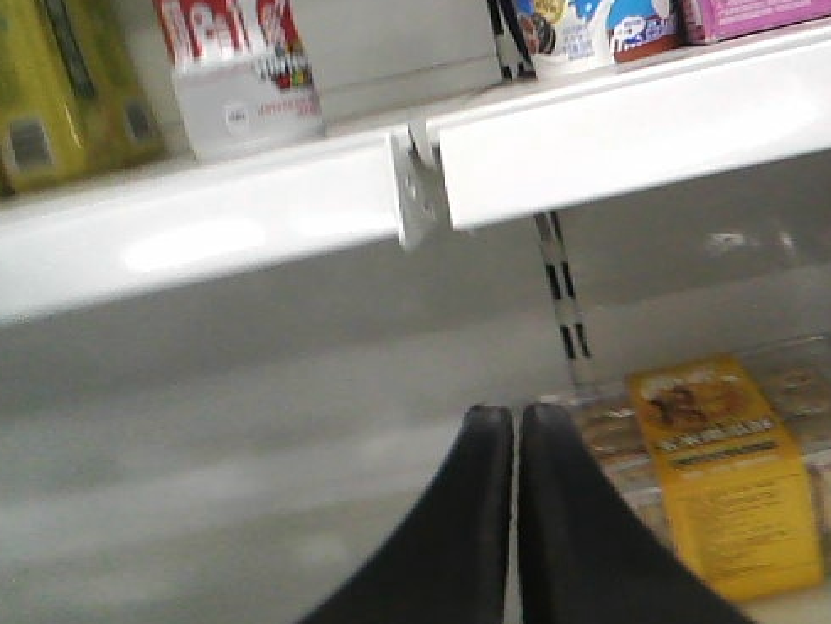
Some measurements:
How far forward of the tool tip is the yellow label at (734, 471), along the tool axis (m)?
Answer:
0.253 metres forward.
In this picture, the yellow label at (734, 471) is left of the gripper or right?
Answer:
It's right for the yellow label at (734, 471).
